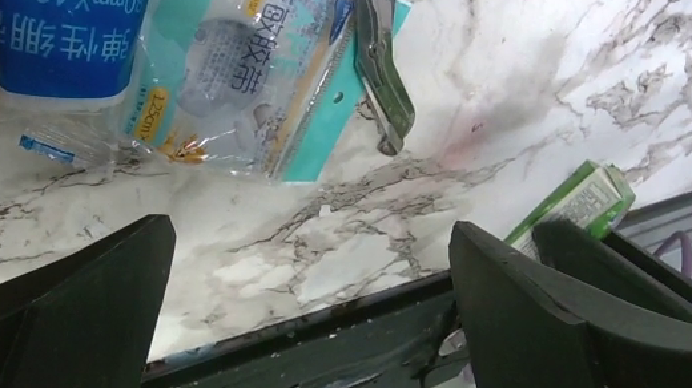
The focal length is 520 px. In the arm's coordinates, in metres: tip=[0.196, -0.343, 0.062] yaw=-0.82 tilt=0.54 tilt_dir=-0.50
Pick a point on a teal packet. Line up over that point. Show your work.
Teal packet: pixel (248, 84)
Spot straight below the gripper: (253, 161)
Gap right in the picture ≈ 0.001 m
Gap up in the picture ≈ 0.029 m
Picture right, in the arm's axes = (cos(yaw), sin(yaw)) = (cos(-0.82), sin(-0.82)) = (0.682, -0.731)
Picture up, in the arm's axes = (-sin(yaw), cos(yaw)) = (0.731, 0.682)
Move = gap right * picture right + gap up * picture up = 0.001 * (0.682, -0.731) + 0.029 * (0.731, 0.682) = (0.022, 0.019) m
Goal = tip + move = (0.196, -0.343) + (0.022, 0.019) = (0.218, -0.324) m
Distance to move = sqrt(0.022^2 + 0.019^2) = 0.029 m
Lined up to begin with (within 0.02 m)? 0.029 >= 0.02, so no
